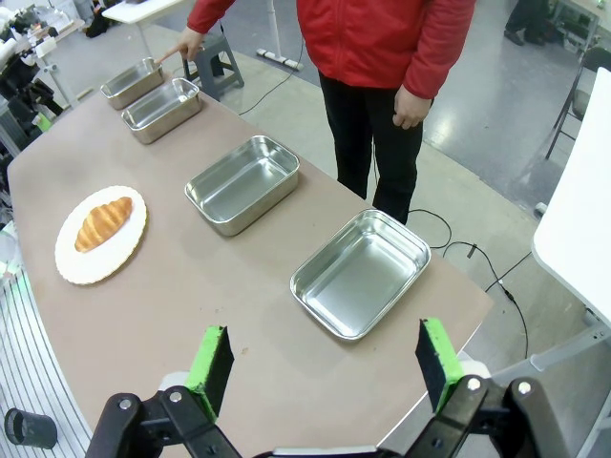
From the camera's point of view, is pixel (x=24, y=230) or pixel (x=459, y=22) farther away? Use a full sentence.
Of pixel (x=459, y=22) and pixel (x=24, y=230), the one with the larger depth is pixel (x=24, y=230).
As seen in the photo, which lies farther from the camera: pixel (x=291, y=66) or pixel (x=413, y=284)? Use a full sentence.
In terms of distance to the camera, between pixel (x=291, y=66) and pixel (x=413, y=284) the larger belongs to pixel (x=291, y=66).
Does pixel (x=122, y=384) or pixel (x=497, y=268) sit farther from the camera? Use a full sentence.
Of the two, pixel (x=122, y=384) and pixel (x=497, y=268), the farther is pixel (x=497, y=268).
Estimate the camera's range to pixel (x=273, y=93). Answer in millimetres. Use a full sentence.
Along the camera's viewing axis, pixel (x=273, y=93) is 2270 millimeters out.
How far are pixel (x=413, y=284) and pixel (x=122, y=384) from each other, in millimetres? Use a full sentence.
The distance of pixel (x=413, y=284) from pixel (x=122, y=384) is about 475 millimeters.
